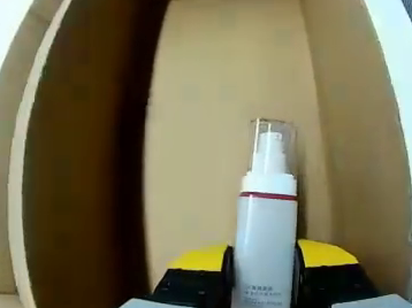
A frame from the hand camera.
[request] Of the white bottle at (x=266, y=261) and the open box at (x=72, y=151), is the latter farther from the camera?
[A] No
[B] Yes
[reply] B
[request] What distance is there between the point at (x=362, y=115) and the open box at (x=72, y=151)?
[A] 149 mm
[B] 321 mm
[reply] A
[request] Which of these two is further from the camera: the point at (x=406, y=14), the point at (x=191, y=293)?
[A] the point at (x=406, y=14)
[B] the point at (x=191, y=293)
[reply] A
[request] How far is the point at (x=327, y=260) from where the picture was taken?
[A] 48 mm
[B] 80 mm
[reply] B
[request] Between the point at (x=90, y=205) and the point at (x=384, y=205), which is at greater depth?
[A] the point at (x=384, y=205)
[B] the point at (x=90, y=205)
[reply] B
